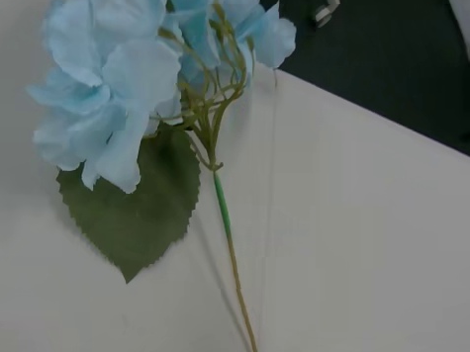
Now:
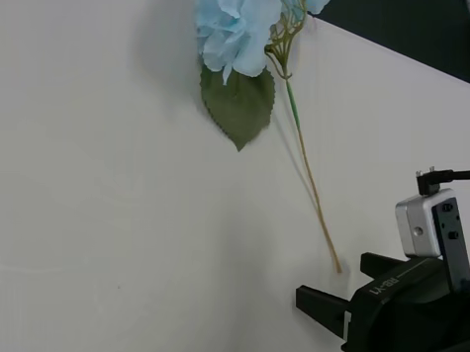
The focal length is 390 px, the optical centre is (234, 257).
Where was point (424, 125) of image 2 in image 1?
[422, 221]
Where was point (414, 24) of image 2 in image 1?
[411, 63]
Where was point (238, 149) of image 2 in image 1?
[127, 279]
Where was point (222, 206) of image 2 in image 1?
out of view
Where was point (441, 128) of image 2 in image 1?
[444, 223]
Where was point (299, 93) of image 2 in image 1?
[242, 183]
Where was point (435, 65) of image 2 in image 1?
[431, 107]
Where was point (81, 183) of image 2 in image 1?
out of view
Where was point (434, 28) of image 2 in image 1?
[432, 68]
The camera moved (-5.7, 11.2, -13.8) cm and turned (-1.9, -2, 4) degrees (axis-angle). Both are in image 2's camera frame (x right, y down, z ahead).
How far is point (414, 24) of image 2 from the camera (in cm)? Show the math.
Same point in image 1: (411, 63)
Lens distortion: small
Corrected for the turn = (411, 63) rotated by (1.9, 2, -4) degrees = (416, 30)
Shift in y = 30 − 24 = 6 px, too small to triangulate
Estimated depth ≈ 165.2 cm
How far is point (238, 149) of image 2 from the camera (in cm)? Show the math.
Same point in image 1: (127, 279)
Lens distortion: small
Corrected for the turn = (127, 279) rotated by (1.9, 2, -4) degrees = (143, 273)
Shift in y = 273 − 149 = 124 px
Pixels from centre = 273 − 257 = 16 px
Depth = (focal length × move down − pixels from centre × move ahead) ÷ shift = (390 × 11.2 − 16 × (-13.8)) ÷ 124 = (4368 − (-220.8)) ÷ 124 = 4588.8 ÷ 124 = 37.0 cm
